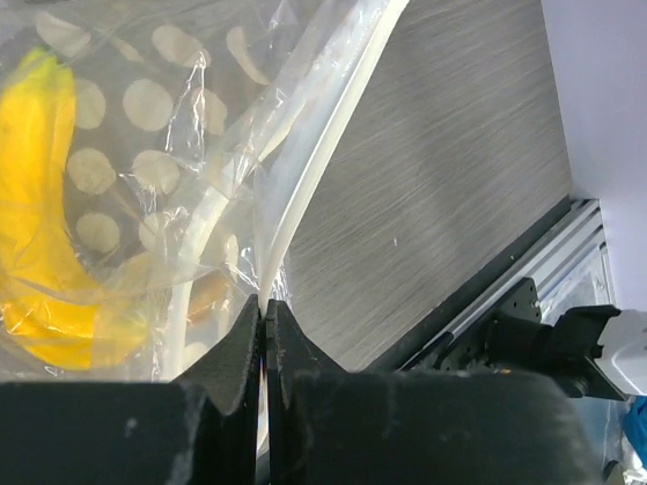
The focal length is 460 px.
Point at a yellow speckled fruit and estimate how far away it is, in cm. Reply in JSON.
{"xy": [57, 311], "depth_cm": 27.1}
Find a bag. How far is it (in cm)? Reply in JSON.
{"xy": [126, 152], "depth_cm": 29.3}
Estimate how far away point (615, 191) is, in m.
0.654
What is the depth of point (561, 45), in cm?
58.6
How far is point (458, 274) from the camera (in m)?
0.517
